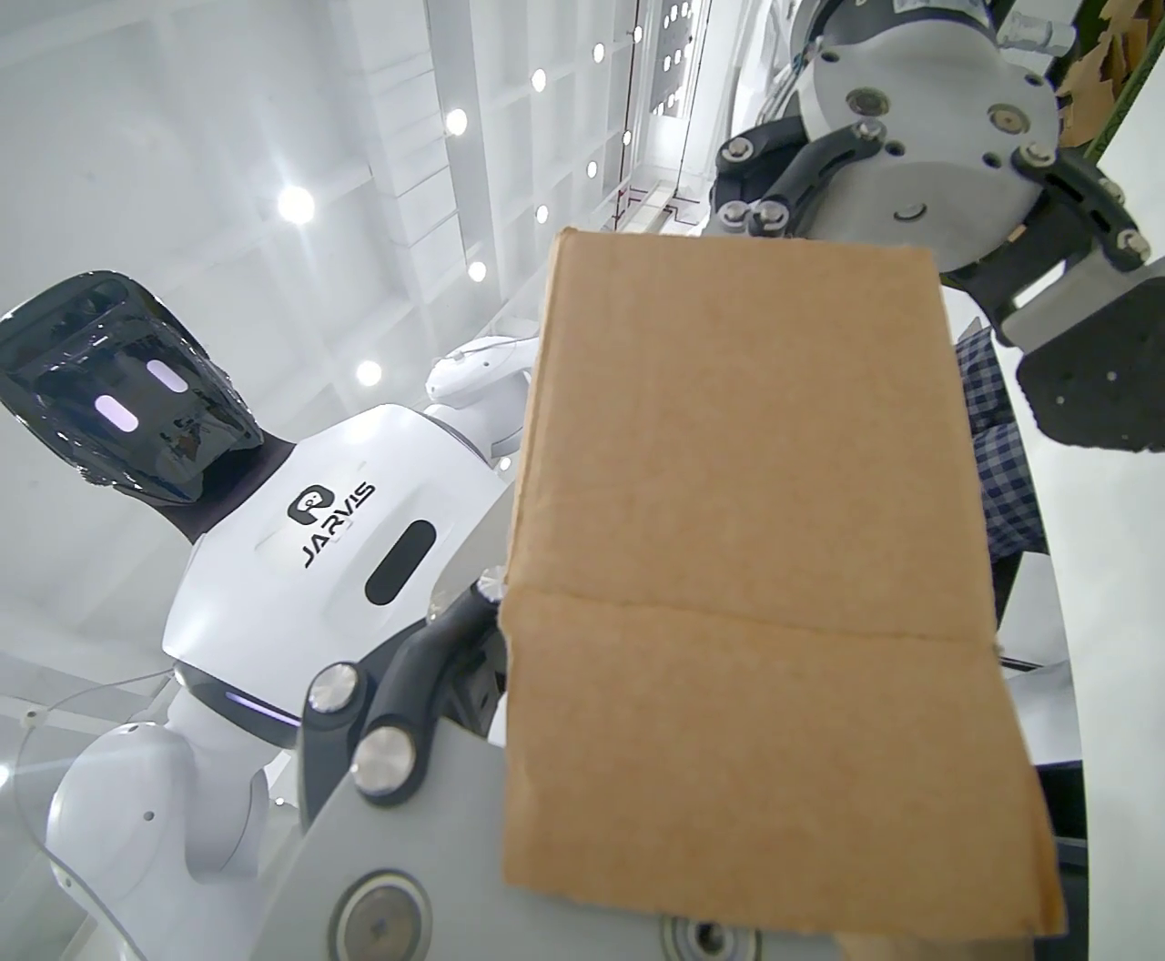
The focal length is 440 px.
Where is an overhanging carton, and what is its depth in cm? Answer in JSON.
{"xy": [762, 719], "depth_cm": 5.0}
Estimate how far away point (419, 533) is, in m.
0.331
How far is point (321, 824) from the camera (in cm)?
5.0
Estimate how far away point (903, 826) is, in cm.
4.3
